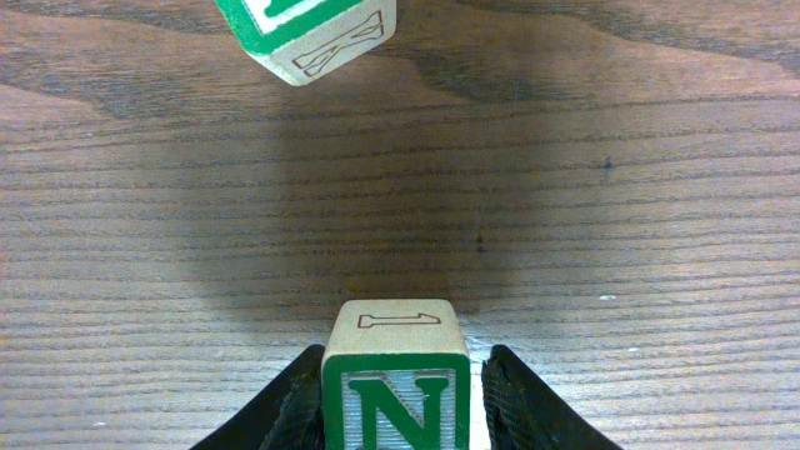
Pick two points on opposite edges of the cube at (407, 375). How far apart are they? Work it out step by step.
True size ~ 2.7 cm
Endpoints: (323, 375), (469, 375)
Apparent size = 469 - 323 = 146 px
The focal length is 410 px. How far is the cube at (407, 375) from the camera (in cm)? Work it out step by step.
Depth = focal length * true size / apparent size = 410 * 2.7 / 146 = 7.6 cm
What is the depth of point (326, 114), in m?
0.10
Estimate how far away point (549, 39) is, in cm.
9.9
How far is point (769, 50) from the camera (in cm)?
10.1
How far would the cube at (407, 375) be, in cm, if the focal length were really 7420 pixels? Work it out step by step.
Depth = focal length * true size / apparent size = 7420 * 2.7 / 146 = 137.2 cm
